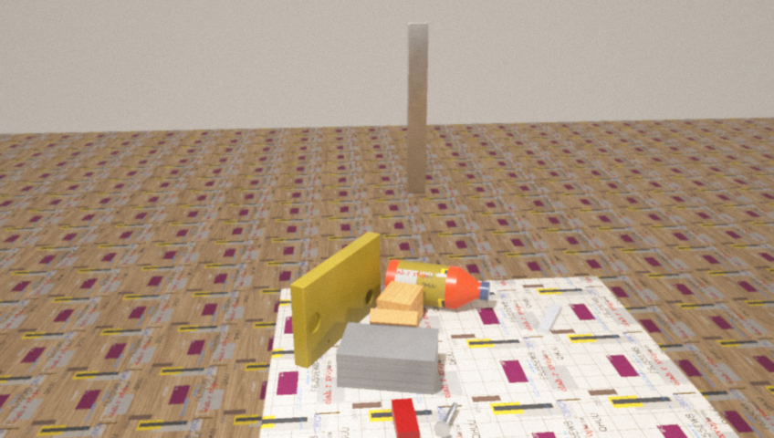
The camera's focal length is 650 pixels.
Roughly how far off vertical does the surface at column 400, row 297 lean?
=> about 90 degrees
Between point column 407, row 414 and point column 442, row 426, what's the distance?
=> about 44 mm
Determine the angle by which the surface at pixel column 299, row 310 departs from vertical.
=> about 0 degrees
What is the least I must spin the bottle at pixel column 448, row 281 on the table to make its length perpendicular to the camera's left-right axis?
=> about 75 degrees
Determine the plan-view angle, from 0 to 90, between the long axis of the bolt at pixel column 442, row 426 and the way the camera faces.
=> about 24 degrees
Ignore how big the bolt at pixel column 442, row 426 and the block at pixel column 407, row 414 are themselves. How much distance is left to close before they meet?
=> about 18 mm
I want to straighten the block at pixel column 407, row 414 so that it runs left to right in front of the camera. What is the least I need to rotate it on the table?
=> about 84 degrees
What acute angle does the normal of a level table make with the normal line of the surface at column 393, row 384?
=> about 90 degrees
